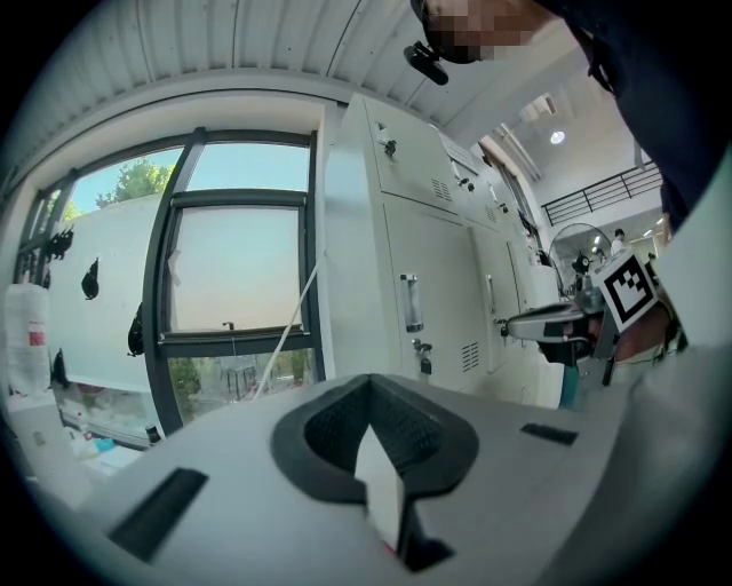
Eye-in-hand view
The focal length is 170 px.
How far into the scene is the spot at 224,246, counting from the camera? (Unit: cm)
Answer:
76.7 cm.
the depth at the handle at 410,301? (Unit: cm)
Answer:
31.0 cm.
depth from camera for the padlock at 424,362
(Unit: cm)
Answer:
27.2 cm.
What depth would a depth sensor at the camera report for the spot at 283,373? (Unit: cm)
Answer:
77.5 cm.
Let me know the depth of the spot at 396,232. (Unit: cm)
Answer:
32.3 cm.
